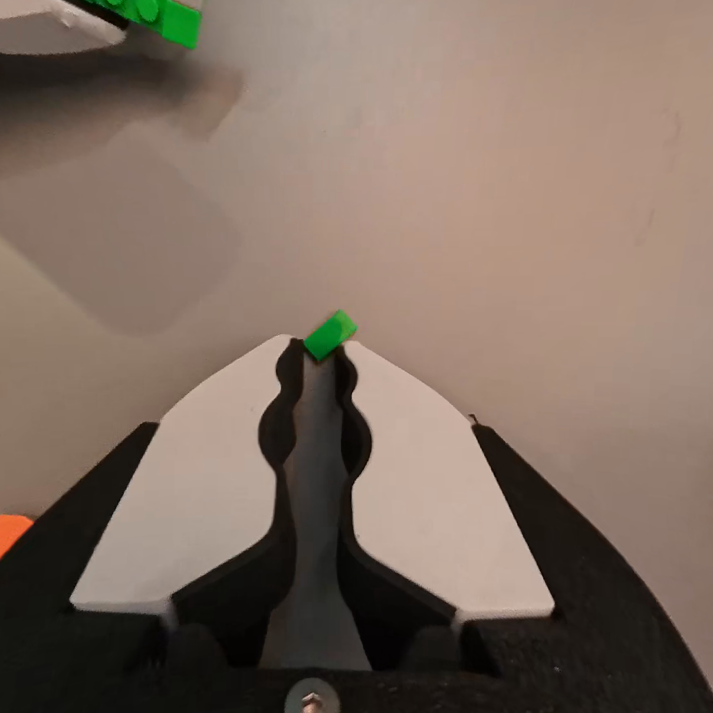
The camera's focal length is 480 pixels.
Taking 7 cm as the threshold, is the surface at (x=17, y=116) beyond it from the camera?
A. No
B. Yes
B
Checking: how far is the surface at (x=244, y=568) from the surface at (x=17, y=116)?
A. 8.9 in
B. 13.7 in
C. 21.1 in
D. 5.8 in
D
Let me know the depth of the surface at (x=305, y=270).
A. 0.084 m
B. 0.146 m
B
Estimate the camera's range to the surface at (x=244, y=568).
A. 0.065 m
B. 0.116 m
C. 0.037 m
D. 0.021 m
A
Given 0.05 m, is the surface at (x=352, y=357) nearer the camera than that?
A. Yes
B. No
B
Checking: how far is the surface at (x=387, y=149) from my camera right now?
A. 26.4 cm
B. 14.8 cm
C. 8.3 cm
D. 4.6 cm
B
